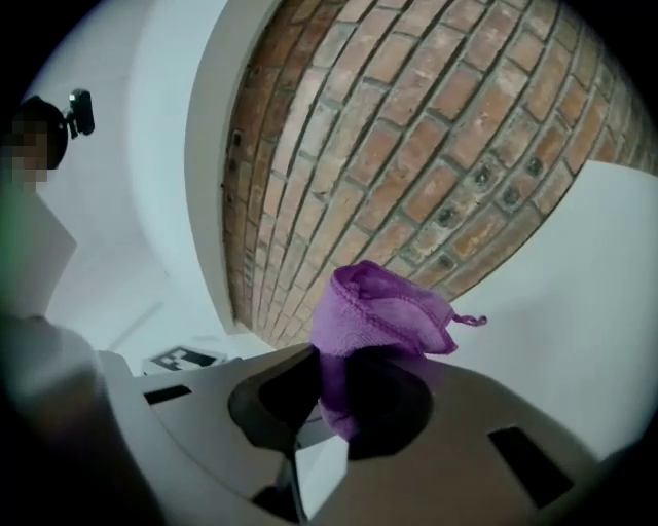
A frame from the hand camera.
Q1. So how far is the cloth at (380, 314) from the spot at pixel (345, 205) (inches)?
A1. 10.5 inches

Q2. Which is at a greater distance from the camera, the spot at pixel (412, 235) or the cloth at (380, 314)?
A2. the spot at pixel (412, 235)

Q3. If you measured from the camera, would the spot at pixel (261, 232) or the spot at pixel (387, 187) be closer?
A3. the spot at pixel (387, 187)

